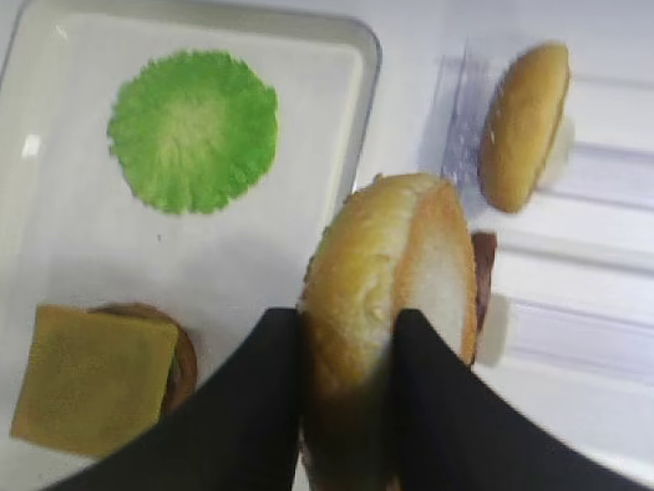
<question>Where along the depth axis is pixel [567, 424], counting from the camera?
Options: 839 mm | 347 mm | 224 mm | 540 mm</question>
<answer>347 mm</answer>
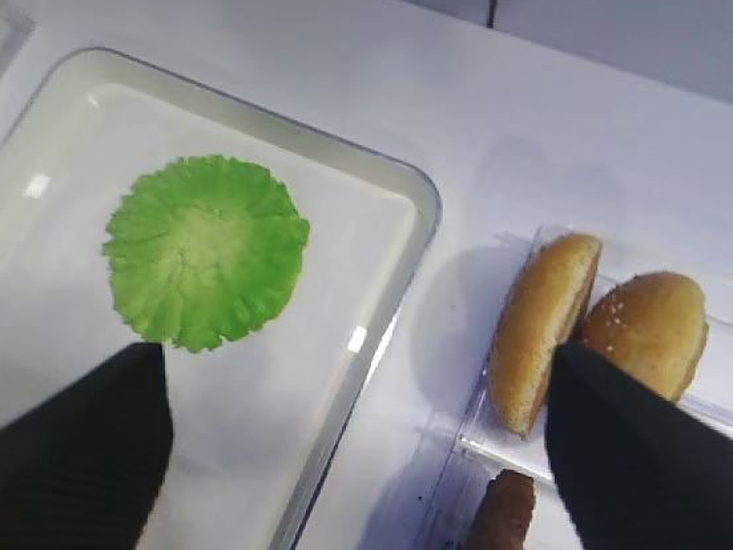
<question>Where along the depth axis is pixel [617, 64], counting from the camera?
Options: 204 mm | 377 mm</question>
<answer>377 mm</answer>
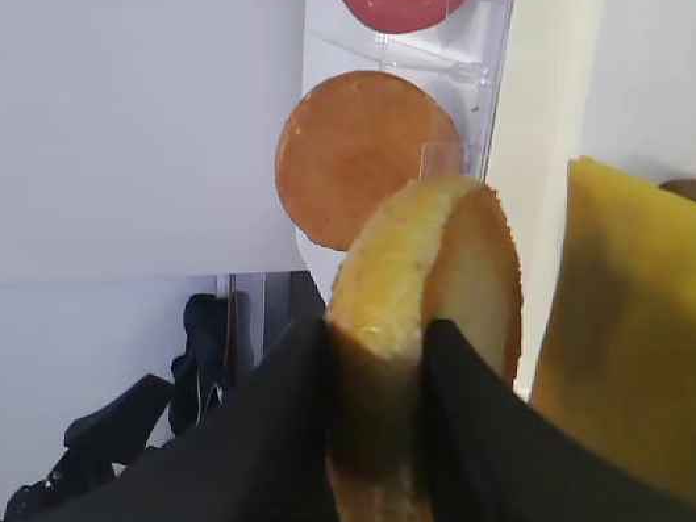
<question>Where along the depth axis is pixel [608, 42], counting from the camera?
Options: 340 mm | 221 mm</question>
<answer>221 mm</answer>
